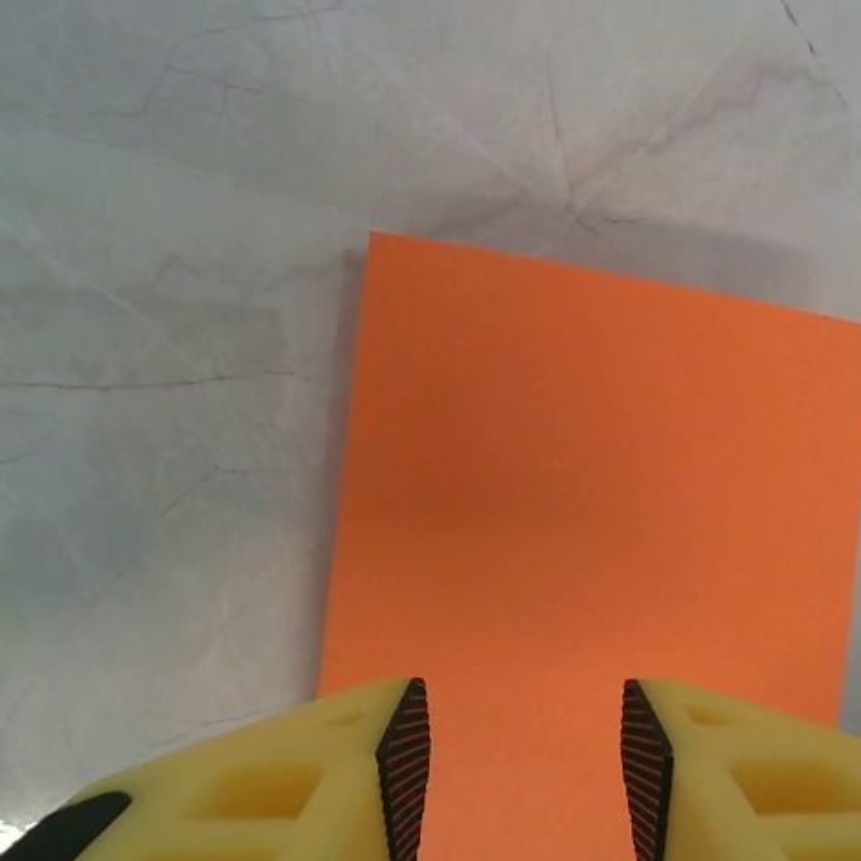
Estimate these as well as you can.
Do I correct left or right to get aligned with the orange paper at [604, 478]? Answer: Right.
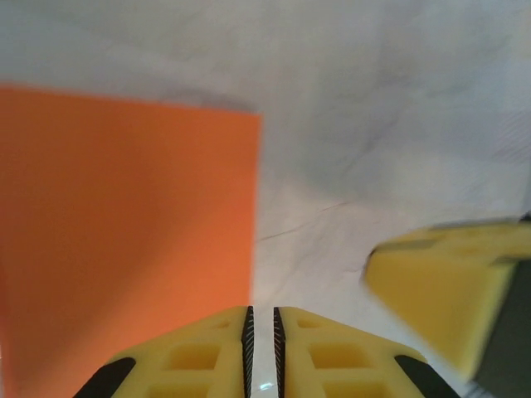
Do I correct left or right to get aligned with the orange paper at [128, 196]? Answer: Left.
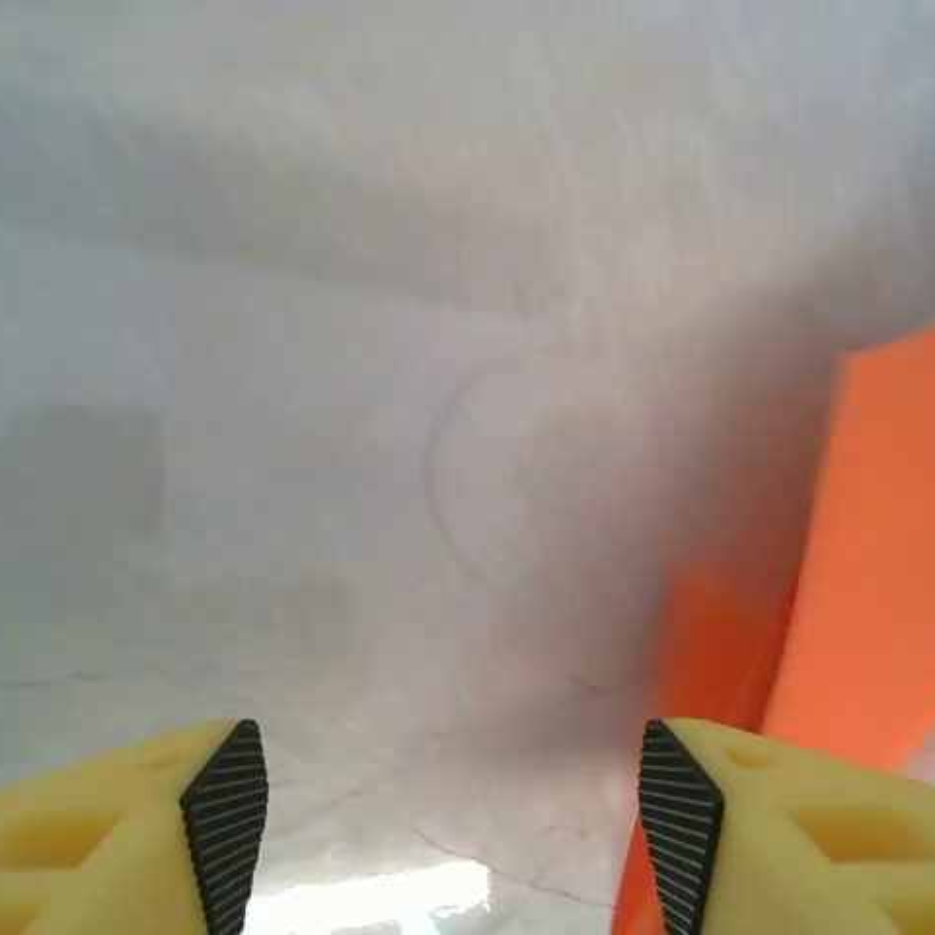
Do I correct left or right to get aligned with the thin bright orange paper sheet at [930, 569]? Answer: Right.
